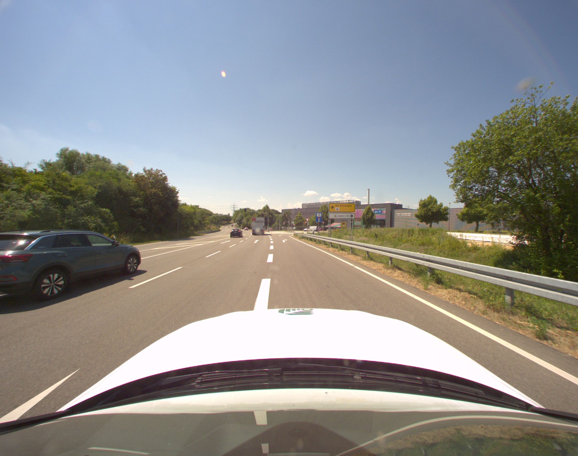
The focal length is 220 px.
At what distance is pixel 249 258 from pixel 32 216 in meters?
16.4

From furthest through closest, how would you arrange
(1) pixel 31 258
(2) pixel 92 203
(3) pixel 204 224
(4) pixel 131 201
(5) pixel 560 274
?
(3) pixel 204 224, (4) pixel 131 201, (2) pixel 92 203, (5) pixel 560 274, (1) pixel 31 258

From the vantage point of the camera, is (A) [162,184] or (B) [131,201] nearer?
(B) [131,201]

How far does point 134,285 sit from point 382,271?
7.35 meters

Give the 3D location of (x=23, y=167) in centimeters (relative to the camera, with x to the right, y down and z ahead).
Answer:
(-2613, -564, 2097)

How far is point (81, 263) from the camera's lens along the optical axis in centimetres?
561

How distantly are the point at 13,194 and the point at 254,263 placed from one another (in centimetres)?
1935

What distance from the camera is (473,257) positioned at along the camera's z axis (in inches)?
542

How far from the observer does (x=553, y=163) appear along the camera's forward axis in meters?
7.73

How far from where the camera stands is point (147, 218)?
3259cm

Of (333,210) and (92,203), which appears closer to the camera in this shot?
(333,210)

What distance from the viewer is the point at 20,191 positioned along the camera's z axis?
1709 cm

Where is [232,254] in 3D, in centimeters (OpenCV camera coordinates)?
(-357, 163, 1264)

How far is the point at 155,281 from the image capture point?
6.40 metres

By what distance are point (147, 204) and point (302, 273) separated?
34082 millimetres

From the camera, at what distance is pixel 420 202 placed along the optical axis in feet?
206

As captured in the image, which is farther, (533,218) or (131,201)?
(131,201)

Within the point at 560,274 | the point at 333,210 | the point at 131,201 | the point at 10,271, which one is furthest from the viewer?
the point at 131,201

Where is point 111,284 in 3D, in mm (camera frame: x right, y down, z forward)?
(-5154, 1618, 6137)

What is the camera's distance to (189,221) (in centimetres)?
4696

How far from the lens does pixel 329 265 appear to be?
8.67m

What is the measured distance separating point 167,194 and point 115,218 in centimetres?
1180

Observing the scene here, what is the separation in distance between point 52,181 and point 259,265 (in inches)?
938
